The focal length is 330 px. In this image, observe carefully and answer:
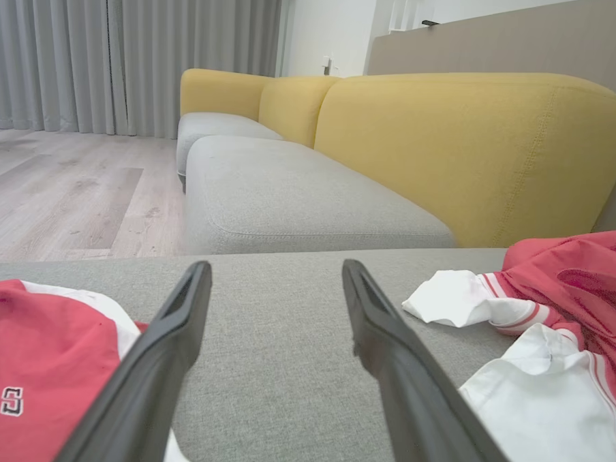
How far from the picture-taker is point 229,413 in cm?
19.6

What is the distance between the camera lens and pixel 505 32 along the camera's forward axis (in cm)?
109.5

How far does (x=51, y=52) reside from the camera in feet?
8.86

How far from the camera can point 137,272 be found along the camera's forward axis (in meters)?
0.33

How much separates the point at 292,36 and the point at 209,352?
321.9cm

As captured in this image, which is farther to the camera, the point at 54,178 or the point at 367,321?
the point at 54,178

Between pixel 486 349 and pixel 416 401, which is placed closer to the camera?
pixel 416 401

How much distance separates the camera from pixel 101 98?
2959mm

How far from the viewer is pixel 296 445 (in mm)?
186

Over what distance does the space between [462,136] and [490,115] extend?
78 mm

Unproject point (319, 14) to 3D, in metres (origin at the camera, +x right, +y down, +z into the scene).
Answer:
(0.081, -1.513, 2.378)

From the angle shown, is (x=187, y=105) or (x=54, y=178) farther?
(x=187, y=105)

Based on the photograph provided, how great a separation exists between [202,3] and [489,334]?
3.63m

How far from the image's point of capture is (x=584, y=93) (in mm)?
683

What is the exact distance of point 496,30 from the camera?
112.6cm

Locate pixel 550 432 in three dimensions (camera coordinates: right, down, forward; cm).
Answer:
(15.7, 13.1, 21.9)

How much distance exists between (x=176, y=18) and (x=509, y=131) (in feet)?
10.70
